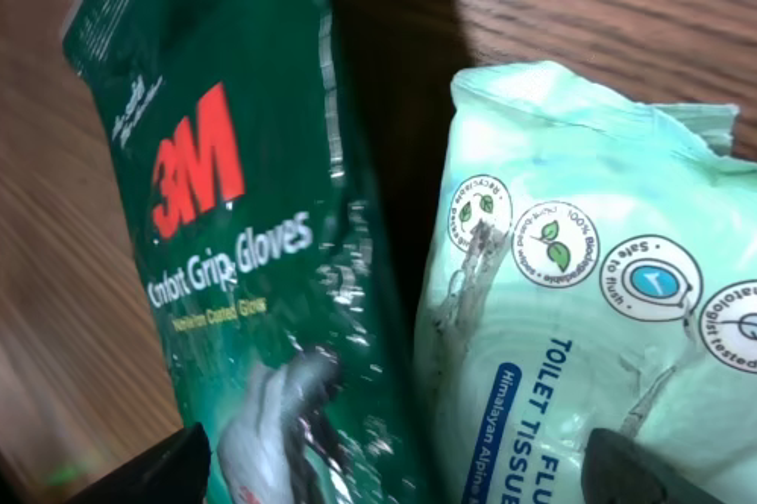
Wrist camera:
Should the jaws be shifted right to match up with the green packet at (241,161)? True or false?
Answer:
false
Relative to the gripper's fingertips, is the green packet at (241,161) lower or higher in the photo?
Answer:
higher
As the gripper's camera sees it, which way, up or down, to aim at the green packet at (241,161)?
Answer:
up
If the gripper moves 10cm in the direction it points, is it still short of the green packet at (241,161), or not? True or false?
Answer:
false
